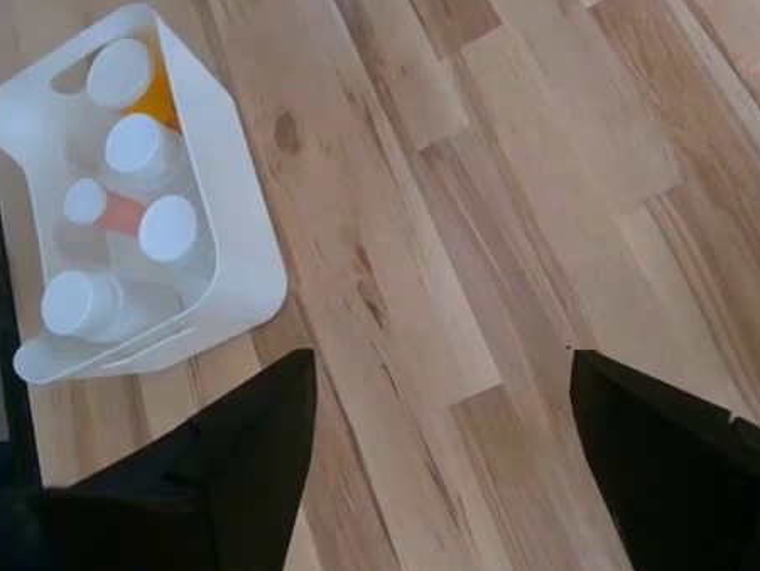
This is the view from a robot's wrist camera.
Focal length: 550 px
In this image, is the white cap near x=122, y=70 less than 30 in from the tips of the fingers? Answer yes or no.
Yes

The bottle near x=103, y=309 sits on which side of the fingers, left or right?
Left

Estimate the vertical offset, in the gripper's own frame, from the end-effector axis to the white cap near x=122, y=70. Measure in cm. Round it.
6 cm up

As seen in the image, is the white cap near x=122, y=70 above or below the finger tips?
Above

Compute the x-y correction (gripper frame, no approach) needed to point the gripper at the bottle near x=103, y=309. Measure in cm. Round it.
17 cm left, 6 cm down

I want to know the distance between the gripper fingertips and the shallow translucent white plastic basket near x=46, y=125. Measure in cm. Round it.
36 cm

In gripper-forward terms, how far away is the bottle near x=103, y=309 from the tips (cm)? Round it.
17 cm

